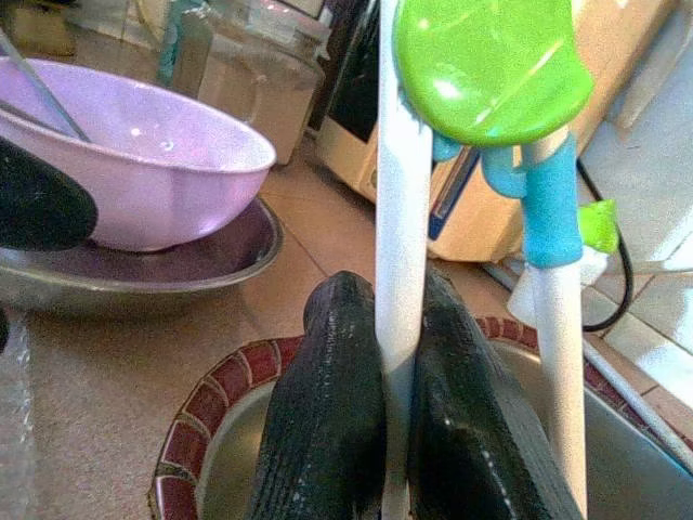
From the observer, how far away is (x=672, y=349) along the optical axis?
14.45 inches

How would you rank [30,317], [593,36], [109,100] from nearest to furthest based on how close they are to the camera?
[30,317] < [109,100] < [593,36]

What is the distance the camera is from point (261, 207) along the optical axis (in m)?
0.26

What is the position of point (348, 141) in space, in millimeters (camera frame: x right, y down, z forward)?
(3, -113, 435)

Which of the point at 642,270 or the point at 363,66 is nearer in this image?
the point at 642,270

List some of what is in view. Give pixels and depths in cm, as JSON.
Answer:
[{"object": "white-handled utensil", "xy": [399, 216], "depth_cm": 6.6}]

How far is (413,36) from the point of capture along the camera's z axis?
0.06 meters

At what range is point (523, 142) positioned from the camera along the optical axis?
7.0cm

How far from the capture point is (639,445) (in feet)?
0.99

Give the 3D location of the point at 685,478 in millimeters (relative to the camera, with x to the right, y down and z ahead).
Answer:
(222, 146, 282)

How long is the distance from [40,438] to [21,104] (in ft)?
0.54

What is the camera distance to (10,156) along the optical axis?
89mm

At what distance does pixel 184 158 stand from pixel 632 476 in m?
0.37

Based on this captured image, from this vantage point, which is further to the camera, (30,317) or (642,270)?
(642,270)

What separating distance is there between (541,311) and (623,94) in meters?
0.40

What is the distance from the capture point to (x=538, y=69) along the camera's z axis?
0.07 m

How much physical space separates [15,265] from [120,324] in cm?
5.3

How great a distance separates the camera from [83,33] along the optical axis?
64.8 cm
